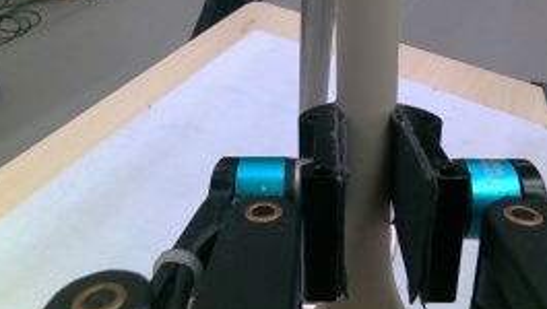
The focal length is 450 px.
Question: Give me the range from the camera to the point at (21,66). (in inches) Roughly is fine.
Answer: 66 inches

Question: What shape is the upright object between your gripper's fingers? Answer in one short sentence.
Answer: It is long and roughly cylindrical, flaring out towards the bottom.

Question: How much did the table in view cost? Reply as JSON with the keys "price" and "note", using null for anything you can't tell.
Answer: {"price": null, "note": "I can't tell what the table cost from a photo."}

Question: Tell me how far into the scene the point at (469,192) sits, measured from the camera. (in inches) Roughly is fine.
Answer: 3 inches

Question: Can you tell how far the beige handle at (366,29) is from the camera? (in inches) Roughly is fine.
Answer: 3 inches

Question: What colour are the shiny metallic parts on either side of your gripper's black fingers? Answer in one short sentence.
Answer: They are a bright teal blue.

